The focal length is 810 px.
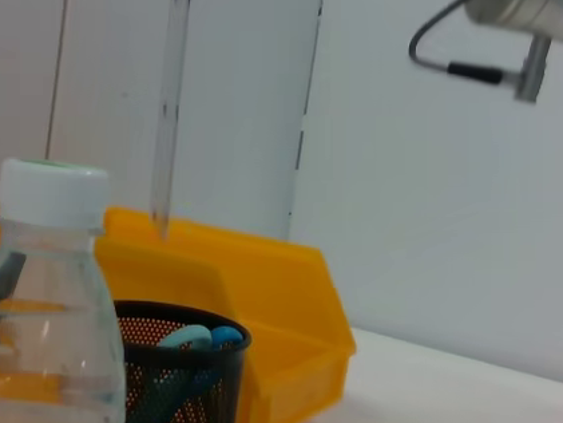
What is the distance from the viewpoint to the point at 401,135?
0.87 metres

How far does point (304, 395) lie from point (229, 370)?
0.506 ft

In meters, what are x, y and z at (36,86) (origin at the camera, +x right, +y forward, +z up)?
(-0.165, 0.541, 0.085)

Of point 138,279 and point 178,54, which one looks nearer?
point 138,279

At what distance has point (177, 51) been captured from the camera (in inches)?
26.68

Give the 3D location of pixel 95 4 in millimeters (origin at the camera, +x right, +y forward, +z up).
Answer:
(-134, 577, 149)

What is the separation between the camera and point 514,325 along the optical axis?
83.1 centimetres

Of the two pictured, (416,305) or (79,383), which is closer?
(79,383)

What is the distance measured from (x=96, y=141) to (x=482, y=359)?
460mm

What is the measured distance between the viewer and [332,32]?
2.940ft

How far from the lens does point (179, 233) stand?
1.966 ft

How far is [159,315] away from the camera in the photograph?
40.2 cm

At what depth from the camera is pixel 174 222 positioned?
1.981 ft

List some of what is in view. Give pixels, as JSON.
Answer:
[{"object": "clear ruler", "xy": [167, 74]}]

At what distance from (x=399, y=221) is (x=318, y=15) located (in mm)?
243

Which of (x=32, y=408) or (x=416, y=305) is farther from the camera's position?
(x=416, y=305)

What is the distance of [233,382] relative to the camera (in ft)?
1.15

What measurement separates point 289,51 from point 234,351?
1.838 feet
